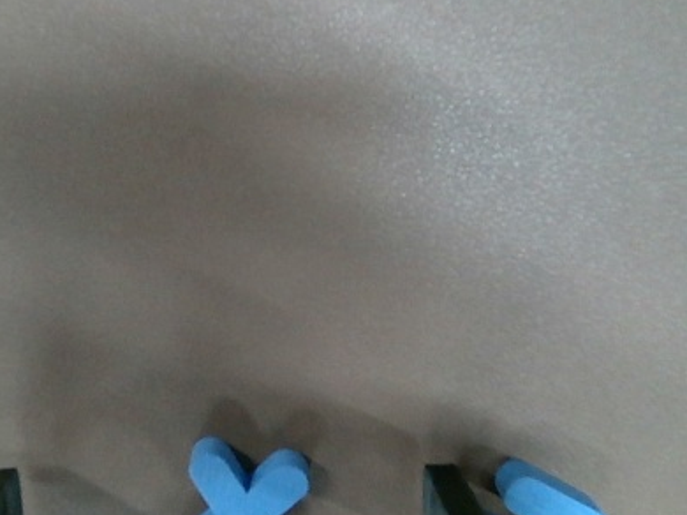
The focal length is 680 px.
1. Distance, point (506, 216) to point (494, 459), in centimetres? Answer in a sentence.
From point (506, 216) to point (494, 459) it is 5.3 cm.
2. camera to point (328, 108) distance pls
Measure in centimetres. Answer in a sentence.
The distance between the camera and point (328, 108) comes out to 13.3 cm.
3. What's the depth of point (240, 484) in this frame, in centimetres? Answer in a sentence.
Measured from the camera, point (240, 484) is 14.2 cm away.
